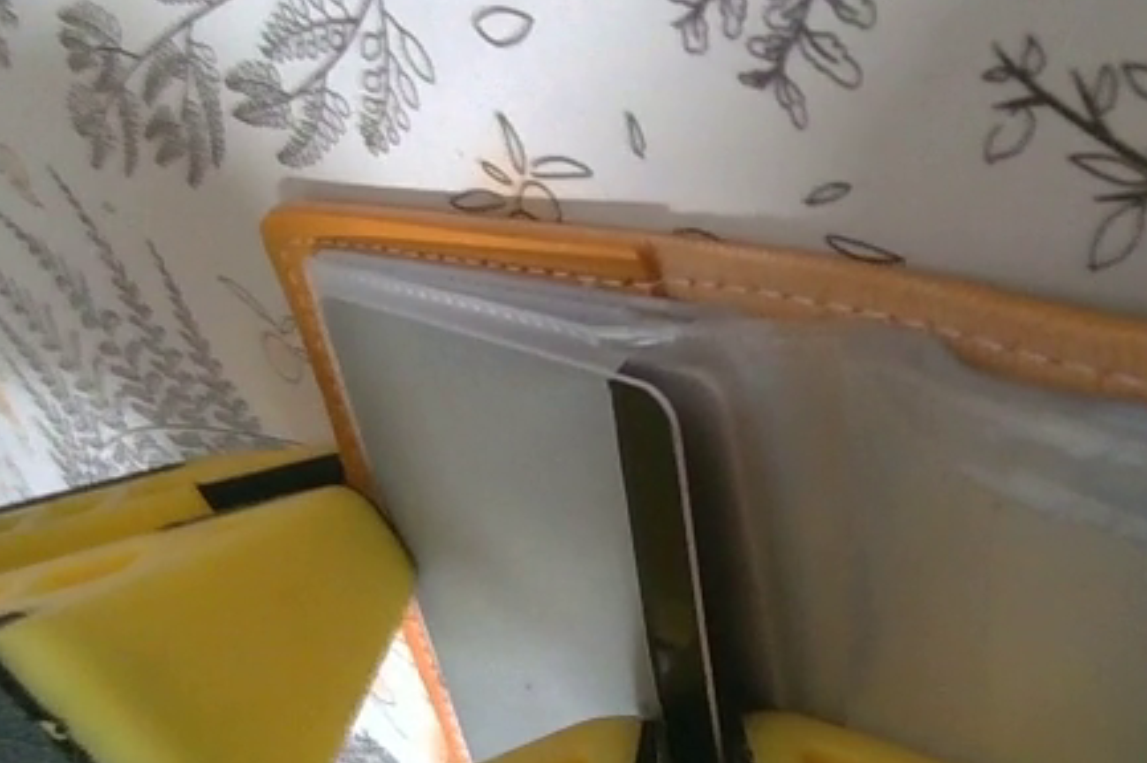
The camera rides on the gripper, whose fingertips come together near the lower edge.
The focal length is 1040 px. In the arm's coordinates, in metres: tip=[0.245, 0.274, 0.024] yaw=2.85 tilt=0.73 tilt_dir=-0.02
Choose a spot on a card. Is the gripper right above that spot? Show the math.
Card: pixel (668, 555)
Going straight down, the gripper lands at: (700, 751)
Offset right in the picture ≈ -0.006 m
Offset up in the picture ≈ 0.020 m
Picture right, in the arm's axes = (cos(yaw), sin(yaw)) = (cos(2.85), sin(2.85)) = (-0.958, 0.287)
Picture up, in the arm's axes = (-sin(yaw), cos(yaw)) = (-0.287, -0.958)
Move = offset right × picture right + offset up × picture up = -0.006 × (-0.958, 0.287) + 0.020 × (-0.287, -0.958) = (0.000, -0.021) m
Goal = tip + move = (0.245, 0.274) + (0.000, -0.021) = (0.245, 0.253) m
Distance to move = √(0.000² + (-0.021)²) = 0.021 m
Lined up (within 0.02 m)? 0.021 ≥ 0.02, so no
